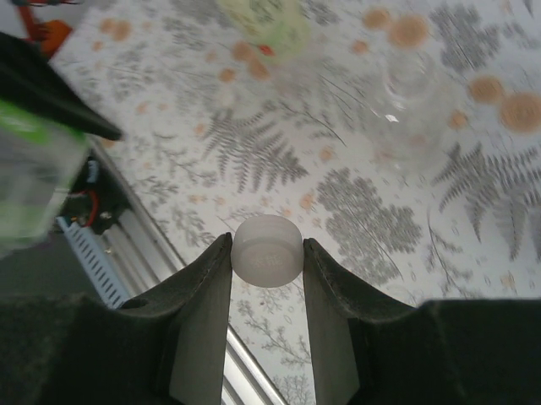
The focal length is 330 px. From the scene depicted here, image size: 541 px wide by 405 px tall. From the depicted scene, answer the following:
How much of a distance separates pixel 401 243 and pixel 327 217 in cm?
8.1

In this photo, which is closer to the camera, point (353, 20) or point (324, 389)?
point (324, 389)

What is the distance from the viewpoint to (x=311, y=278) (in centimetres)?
11.3

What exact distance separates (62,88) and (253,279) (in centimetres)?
16.8

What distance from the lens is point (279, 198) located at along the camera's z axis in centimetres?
39.2

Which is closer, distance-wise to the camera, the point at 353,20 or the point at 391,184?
the point at 391,184

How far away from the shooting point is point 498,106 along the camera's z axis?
32.3cm

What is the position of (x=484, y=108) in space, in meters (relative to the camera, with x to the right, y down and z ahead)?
(0.211, -0.092, 0.327)

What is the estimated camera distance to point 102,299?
464mm

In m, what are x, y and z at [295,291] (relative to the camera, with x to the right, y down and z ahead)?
(0.026, 0.100, 0.366)

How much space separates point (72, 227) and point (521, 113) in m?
0.60

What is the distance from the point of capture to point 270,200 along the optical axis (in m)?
0.40

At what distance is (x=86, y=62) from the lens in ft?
1.85

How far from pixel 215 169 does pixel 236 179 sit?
0.112 feet

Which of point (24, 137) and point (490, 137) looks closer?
point (24, 137)

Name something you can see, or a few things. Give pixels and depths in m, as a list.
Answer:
- small round whitish screw cap (267, 253): 0.135 m

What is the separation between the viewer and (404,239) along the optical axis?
0.33 metres

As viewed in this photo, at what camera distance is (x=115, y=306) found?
45.4 cm
